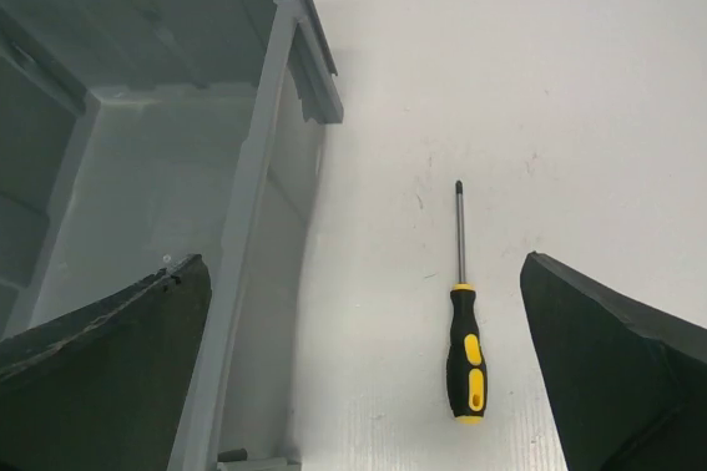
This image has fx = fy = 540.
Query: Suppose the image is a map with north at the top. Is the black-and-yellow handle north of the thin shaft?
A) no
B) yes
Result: A
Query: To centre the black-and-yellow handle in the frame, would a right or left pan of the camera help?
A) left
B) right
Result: B
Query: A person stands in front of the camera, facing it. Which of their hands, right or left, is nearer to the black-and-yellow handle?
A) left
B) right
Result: A
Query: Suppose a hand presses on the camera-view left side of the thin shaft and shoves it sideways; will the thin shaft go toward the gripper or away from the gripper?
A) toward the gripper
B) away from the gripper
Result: B
